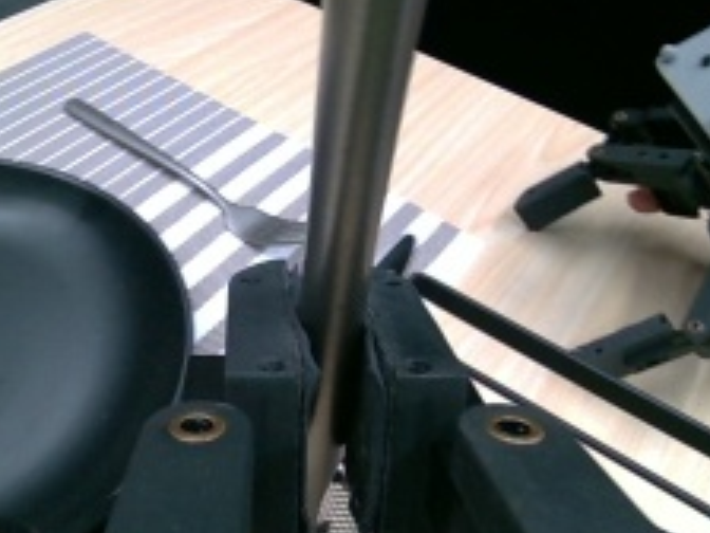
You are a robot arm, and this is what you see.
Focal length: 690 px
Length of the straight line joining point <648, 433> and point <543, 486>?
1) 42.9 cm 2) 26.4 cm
2) 26.4 cm
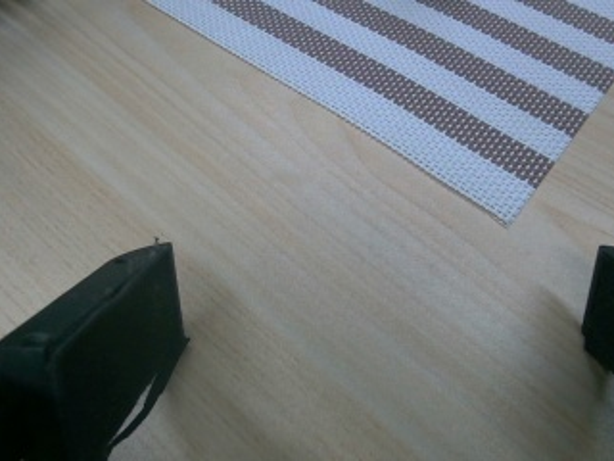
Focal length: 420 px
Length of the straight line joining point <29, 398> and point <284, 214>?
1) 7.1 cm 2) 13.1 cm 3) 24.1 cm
1) 7.1 cm
